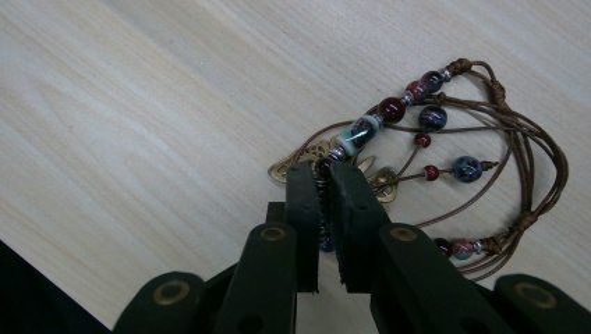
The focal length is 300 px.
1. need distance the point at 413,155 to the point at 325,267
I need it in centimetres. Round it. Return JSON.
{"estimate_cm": 6}
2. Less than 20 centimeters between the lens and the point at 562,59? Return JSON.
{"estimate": true}
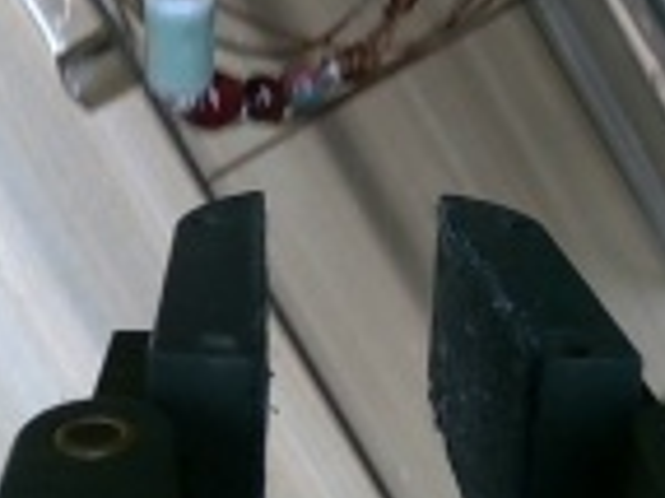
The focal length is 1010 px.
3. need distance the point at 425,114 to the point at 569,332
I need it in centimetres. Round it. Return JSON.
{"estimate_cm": 16}
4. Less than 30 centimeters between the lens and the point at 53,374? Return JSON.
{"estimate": true}
